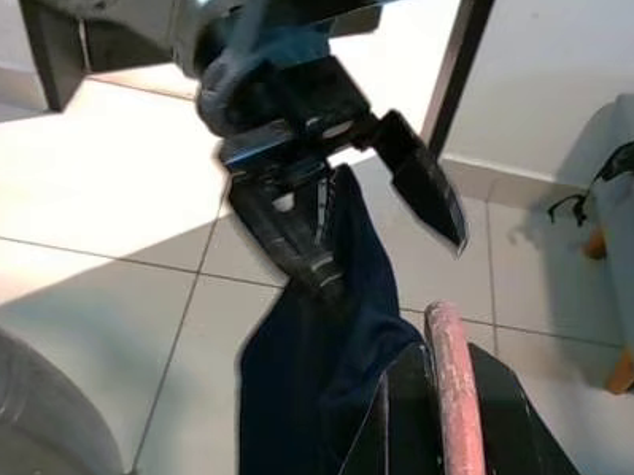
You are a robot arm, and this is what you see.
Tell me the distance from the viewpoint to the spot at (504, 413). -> Approx. 3.0 inches
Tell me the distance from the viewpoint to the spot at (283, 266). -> Approx. 10.0 inches
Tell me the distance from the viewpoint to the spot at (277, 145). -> Approx. 11.0 inches
